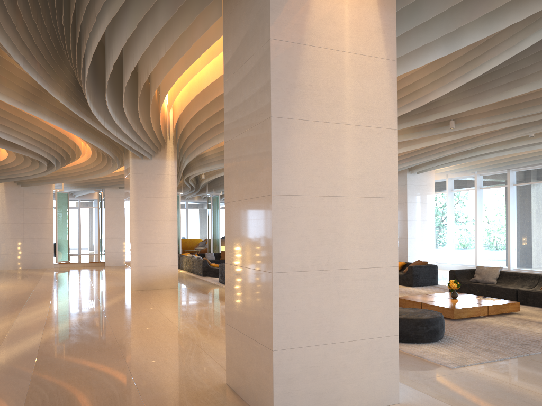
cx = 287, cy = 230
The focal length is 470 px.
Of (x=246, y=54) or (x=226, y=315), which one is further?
(x=226, y=315)

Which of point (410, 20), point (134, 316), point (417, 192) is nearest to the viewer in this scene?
point (410, 20)

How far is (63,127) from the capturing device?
28.6 feet

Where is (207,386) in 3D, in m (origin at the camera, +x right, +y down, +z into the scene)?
(-0.82, 1.60, 4.80)

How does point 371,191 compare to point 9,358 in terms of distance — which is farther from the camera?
point 9,358

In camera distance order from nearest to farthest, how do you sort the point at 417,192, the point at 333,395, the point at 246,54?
1. the point at 333,395
2. the point at 246,54
3. the point at 417,192

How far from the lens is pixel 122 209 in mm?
21462

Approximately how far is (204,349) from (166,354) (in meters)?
0.51

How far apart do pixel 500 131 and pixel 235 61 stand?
24.5 feet

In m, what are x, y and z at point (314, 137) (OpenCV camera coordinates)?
(0.22, -0.77, 3.91)

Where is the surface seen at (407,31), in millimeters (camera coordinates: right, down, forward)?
(1356, -2240, 5303)

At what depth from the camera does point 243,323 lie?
439 cm

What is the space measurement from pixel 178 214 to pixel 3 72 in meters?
16.8

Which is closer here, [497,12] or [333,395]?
[333,395]

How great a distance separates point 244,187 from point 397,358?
6.86 feet

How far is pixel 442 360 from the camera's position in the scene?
560 centimetres

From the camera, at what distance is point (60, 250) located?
20.9m

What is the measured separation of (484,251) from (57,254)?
1754 cm

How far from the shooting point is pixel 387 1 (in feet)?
13.9

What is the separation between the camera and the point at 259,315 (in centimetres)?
401

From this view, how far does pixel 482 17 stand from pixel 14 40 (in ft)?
15.9

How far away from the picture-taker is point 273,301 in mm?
3754

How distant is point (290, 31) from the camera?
3.82m
